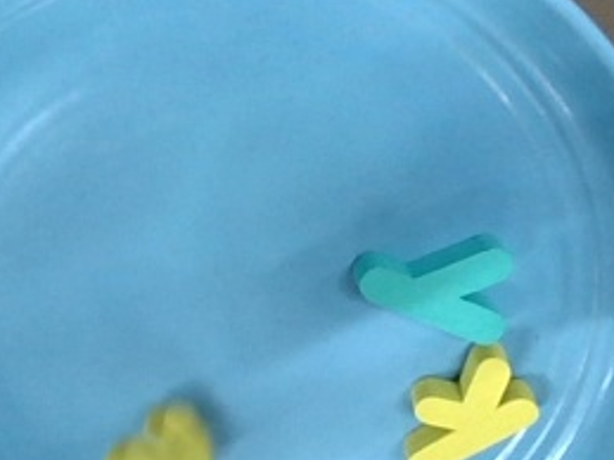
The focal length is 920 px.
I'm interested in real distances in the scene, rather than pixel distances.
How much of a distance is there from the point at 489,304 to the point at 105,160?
0.292ft

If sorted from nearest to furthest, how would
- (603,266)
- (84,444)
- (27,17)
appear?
1. (27,17)
2. (603,266)
3. (84,444)

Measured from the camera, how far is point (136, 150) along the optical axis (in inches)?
7.47

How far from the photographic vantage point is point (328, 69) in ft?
0.603

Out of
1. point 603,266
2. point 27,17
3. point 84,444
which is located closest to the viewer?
point 27,17

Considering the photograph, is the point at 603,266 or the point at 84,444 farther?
the point at 84,444

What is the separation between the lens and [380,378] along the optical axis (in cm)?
21.5

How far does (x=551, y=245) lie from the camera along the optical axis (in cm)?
20.1

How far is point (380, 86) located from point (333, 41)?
1.4 cm

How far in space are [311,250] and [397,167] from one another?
0.086 feet

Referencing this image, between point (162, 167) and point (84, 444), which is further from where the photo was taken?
point (84, 444)

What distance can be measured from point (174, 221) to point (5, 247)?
3.7cm

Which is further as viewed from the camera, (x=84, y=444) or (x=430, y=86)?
(x=84, y=444)

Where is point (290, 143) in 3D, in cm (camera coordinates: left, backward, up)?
(0.4, -19.1, 1.8)

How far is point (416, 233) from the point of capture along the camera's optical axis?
20.0 centimetres

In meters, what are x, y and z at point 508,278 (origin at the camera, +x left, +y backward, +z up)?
(-0.044, -0.205, -0.010)

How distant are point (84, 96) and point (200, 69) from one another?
24 mm

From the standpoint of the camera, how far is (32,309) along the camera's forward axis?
204 millimetres

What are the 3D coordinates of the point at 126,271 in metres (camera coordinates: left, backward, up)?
(0.040, -0.202, -0.009)

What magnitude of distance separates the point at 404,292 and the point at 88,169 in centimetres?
7.2

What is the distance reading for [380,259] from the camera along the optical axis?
7.86 inches

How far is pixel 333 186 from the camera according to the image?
0.641 feet

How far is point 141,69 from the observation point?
182mm
